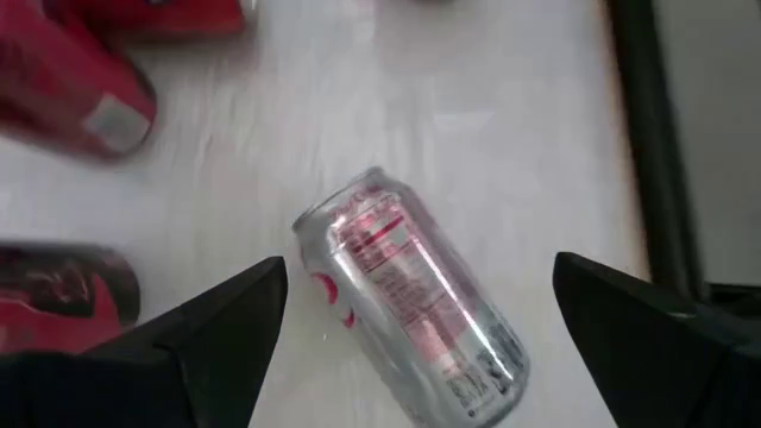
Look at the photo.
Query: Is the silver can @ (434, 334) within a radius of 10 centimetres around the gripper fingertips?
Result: Yep
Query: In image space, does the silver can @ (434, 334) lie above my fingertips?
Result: Nope
